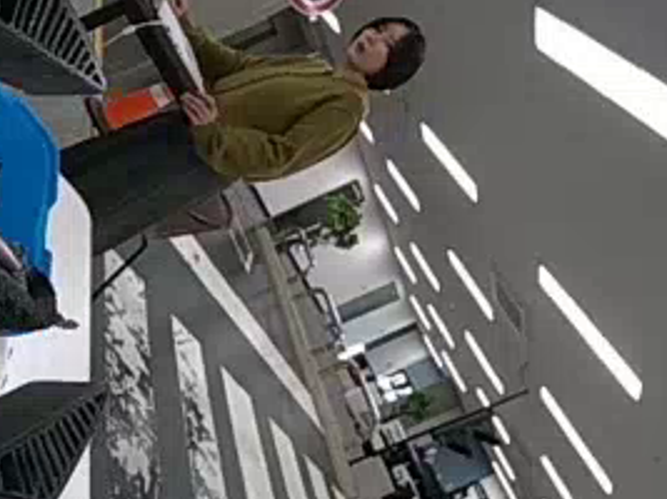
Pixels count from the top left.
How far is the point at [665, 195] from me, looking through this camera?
About 2.92 m
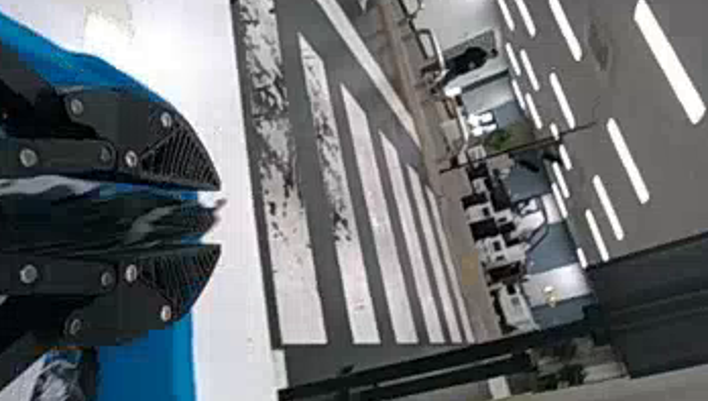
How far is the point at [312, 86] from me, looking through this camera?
About 3.21 m
